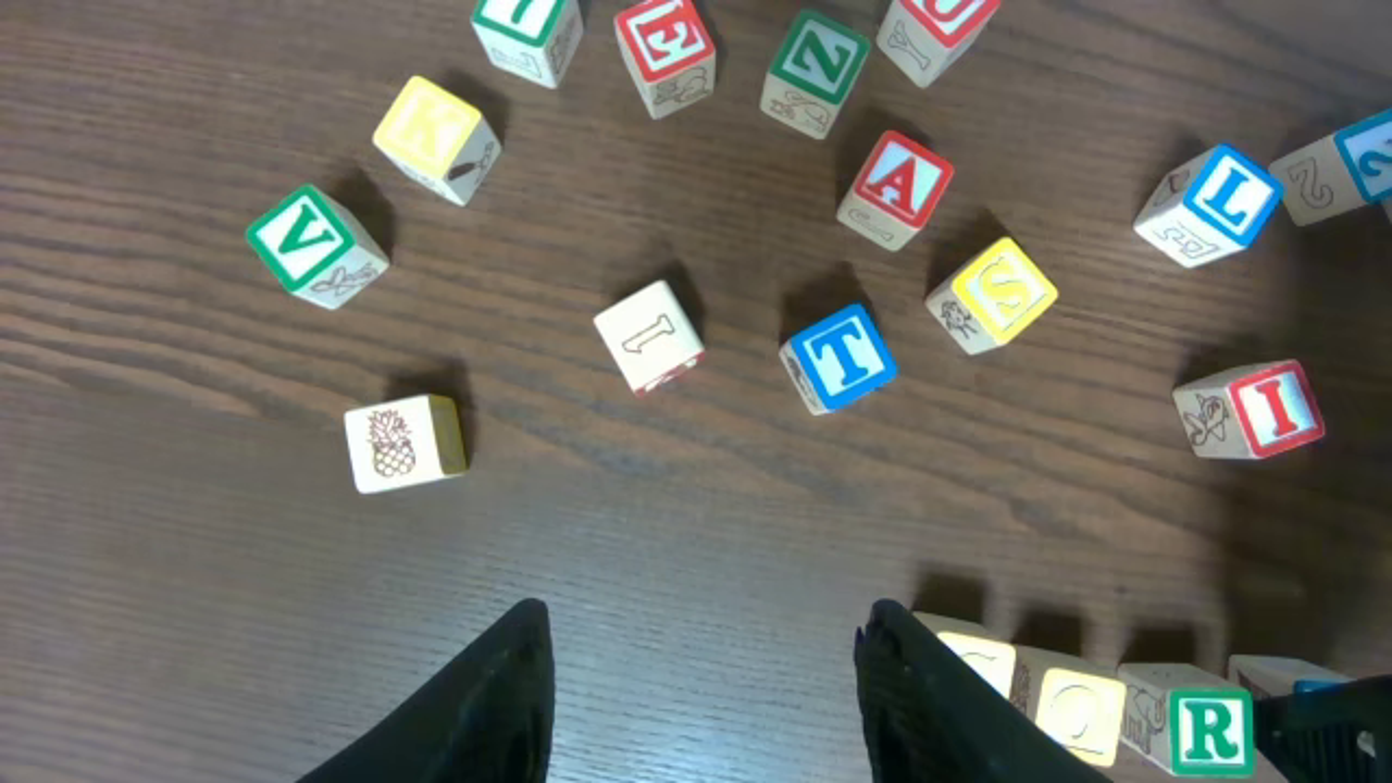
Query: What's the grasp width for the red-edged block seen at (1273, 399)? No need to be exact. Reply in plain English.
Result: The width of the red-edged block seen at (1273, 399) is 3 centimeters.
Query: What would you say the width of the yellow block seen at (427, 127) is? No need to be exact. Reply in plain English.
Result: The real-world width of the yellow block seen at (427, 127) is close to 3 centimeters.
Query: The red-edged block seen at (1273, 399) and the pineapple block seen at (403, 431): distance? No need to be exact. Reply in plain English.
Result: The red-edged block seen at (1273, 399) and the pineapple block seen at (403, 431) sit about 31 centimeters from each other.
